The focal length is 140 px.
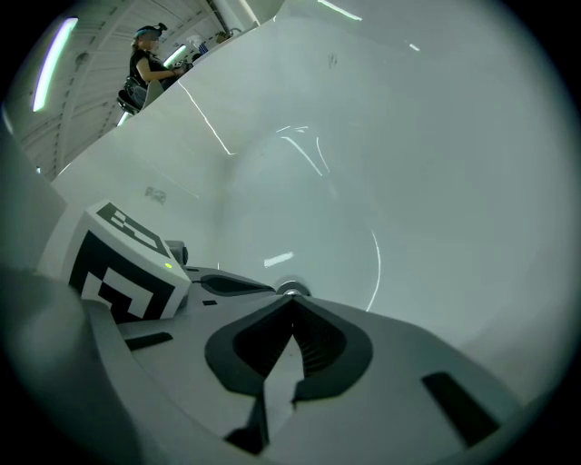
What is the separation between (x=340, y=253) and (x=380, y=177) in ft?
0.478

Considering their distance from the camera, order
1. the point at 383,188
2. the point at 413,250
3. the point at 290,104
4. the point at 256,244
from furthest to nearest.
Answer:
the point at 290,104 > the point at 256,244 > the point at 383,188 > the point at 413,250

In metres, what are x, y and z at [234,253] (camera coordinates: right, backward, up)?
(-0.141, -0.321, -0.057)

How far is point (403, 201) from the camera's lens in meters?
0.172

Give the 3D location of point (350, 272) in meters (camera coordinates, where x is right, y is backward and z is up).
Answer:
(0.085, -0.184, -0.061)

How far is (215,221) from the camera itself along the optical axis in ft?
1.303

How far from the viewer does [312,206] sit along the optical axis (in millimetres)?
266

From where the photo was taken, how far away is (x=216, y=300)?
0.359 ft

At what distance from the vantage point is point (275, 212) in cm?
31.3

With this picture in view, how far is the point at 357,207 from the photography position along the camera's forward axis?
0.212 meters

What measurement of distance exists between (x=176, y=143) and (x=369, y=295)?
74.4 centimetres

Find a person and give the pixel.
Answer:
[145,62]

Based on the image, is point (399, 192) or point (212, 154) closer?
point (399, 192)

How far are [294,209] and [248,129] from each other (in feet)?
1.795

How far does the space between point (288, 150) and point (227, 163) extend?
0.314m

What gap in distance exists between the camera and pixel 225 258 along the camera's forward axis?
1.068ft

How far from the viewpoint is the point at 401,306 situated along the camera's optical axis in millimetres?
129

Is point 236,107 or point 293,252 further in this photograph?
point 236,107

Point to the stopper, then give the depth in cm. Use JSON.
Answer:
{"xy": [290, 289], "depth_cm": 22.2}
